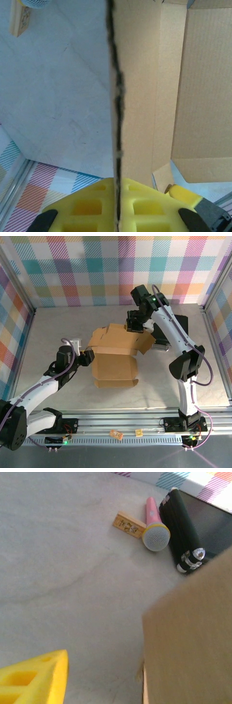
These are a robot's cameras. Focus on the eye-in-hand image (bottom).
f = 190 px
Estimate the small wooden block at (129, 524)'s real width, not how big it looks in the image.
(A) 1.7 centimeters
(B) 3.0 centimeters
B
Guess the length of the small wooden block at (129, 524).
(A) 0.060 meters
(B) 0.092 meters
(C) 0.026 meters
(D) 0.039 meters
A
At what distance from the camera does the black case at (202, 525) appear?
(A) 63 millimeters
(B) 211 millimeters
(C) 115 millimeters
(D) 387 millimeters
D
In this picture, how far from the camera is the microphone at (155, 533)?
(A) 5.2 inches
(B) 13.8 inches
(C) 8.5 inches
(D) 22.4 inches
B
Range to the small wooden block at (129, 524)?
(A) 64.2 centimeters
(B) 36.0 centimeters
B
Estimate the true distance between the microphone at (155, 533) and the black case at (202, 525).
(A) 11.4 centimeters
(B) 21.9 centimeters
A
